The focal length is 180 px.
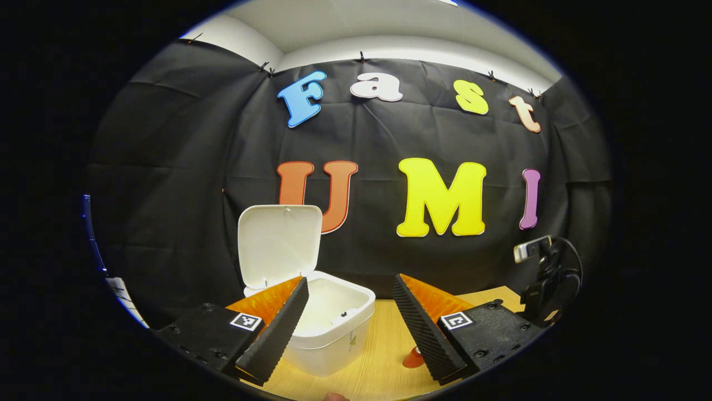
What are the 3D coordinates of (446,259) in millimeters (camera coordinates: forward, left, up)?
(559, -332, -227)

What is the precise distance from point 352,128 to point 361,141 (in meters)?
0.072

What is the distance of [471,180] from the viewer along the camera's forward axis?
1.805 feet

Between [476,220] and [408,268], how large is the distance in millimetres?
322

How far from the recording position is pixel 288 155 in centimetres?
63.9

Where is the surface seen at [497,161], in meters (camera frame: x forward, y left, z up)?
(0.541, -0.584, 0.198)

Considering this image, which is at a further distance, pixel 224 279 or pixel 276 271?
pixel 224 279

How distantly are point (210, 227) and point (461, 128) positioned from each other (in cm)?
112.8

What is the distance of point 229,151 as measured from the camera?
24.73 inches

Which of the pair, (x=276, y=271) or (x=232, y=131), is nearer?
(x=276, y=271)

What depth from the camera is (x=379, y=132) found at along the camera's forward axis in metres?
0.606

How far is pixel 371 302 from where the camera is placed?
0.880 ft

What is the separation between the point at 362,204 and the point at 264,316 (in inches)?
20.92

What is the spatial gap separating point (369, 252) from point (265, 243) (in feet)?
1.278

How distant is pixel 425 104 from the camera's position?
594 millimetres

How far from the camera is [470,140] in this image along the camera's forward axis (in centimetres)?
56.4

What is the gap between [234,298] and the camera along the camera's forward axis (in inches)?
22.24

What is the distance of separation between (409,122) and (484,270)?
29.04 inches

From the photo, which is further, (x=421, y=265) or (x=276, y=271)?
(x=421, y=265)

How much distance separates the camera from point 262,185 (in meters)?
0.628

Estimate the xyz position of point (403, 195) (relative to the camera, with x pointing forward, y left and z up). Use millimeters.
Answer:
(578, -160, 34)
